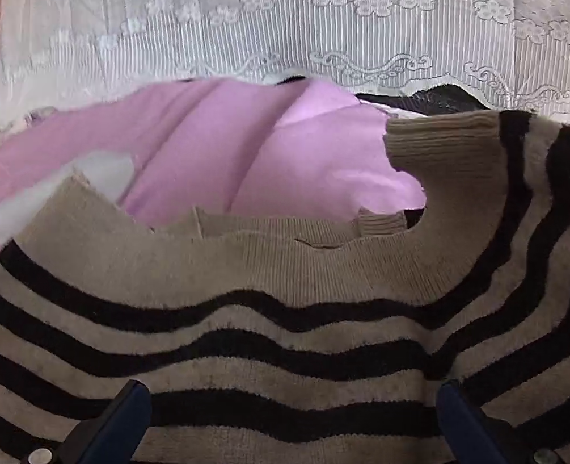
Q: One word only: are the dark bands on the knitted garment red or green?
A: Black.
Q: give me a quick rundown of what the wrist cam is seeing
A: A beige knitted garment with black stripes is spread across the foreground, with the tips of two dark gripper fingers at the bottom edge. Behind it is smooth pink fabric, and a white patterned fabric runs along the top of the view.
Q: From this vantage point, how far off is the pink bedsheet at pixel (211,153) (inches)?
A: about 12.0 inches
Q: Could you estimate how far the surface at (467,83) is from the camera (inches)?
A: about 17.1 inches
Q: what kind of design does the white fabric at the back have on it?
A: It has a floral, lace-like design over fine vertical lines.
